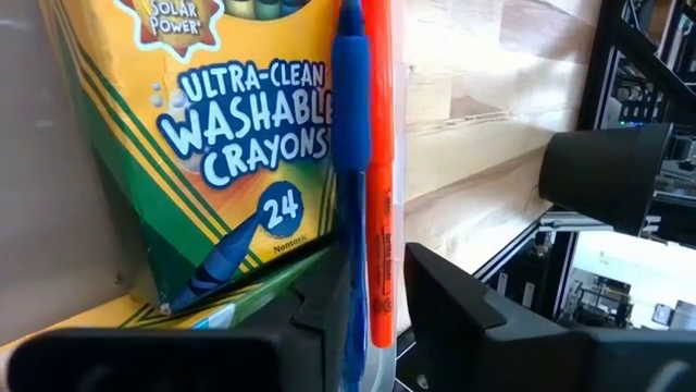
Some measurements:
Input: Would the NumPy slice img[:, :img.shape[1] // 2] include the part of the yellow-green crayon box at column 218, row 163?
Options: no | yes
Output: yes
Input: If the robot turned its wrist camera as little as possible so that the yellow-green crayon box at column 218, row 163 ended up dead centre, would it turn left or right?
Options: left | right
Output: left
